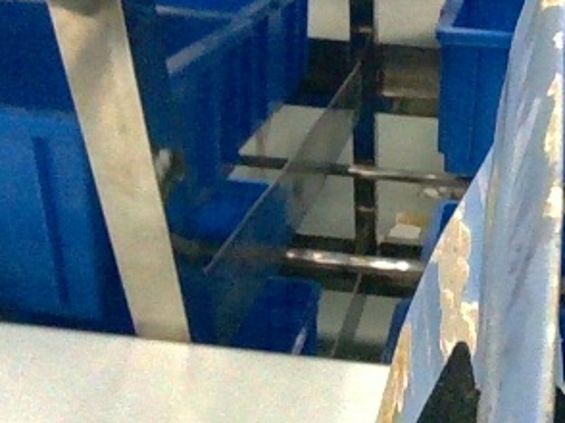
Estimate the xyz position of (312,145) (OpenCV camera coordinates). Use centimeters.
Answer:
(3.5, -7.4, 86.3)

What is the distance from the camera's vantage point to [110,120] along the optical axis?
420mm

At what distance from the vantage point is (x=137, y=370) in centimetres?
49.6

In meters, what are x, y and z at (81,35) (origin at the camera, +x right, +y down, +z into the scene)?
(-0.095, -0.086, 0.392)

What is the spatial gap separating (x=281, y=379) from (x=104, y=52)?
0.216 metres

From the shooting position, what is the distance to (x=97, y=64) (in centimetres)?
40.0

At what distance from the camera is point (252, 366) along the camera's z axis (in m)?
0.488

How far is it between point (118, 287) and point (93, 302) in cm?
2.1

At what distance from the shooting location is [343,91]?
0.994m

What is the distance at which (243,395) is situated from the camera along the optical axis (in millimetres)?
472

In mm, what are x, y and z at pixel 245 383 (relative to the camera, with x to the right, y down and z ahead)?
(-21, 104, 478)

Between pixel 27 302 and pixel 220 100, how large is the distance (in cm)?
28.8

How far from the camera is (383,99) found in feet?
3.845

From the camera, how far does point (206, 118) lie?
770mm

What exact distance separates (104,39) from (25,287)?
11.24 inches

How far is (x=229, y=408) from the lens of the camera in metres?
0.466
